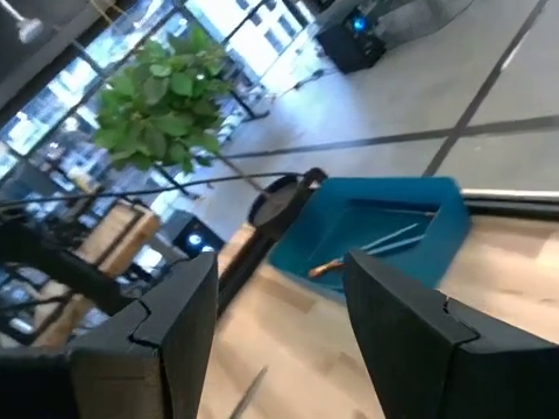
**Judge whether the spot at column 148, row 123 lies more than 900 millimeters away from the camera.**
No.

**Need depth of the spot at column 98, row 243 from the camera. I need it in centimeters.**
Approx. 199.8 centimeters.

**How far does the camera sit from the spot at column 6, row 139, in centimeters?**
Approx. 378.6 centimeters.

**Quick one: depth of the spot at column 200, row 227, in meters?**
Approx. 2.451 meters.

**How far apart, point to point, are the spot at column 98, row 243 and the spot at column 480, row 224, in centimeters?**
Approx. 196.6 centimeters.

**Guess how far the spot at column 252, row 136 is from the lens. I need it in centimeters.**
Approx. 455.7 centimeters.

